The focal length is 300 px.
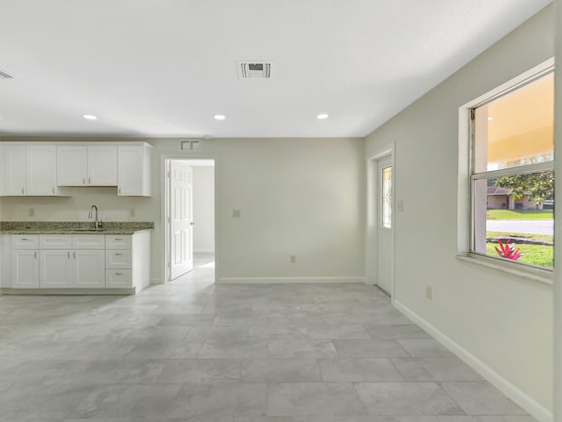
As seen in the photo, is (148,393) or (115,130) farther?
(115,130)

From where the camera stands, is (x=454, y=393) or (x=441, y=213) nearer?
(x=454, y=393)

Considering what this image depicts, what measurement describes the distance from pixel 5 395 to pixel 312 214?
12.9 feet

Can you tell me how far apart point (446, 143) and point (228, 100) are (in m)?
2.15

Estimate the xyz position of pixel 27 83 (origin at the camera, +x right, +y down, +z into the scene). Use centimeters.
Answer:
(-232, -117, 267)

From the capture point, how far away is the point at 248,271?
4.82 metres

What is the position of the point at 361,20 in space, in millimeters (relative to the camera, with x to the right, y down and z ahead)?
(498, -1192, 1874)

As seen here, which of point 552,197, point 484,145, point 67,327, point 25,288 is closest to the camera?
point 552,197

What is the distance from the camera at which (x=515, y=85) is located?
2.10 meters

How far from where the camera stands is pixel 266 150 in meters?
4.81

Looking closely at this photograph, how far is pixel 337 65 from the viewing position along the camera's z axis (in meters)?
2.42

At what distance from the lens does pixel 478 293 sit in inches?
91.7

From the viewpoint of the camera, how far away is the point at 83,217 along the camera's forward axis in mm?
4665

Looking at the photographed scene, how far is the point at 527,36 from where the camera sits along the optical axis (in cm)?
189

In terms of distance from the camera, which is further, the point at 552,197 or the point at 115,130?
the point at 115,130

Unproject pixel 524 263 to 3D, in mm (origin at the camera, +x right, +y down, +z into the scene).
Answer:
(1652, 355, 2059)

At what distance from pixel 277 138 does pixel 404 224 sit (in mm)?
2408

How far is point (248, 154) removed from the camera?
15.8ft

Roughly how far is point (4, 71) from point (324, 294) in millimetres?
4165

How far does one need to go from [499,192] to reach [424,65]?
1156 millimetres

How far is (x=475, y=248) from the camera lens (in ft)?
8.26

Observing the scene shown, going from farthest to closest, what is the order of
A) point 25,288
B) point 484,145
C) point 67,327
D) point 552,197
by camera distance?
1. point 25,288
2. point 67,327
3. point 484,145
4. point 552,197

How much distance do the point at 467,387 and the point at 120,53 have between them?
3.47 metres
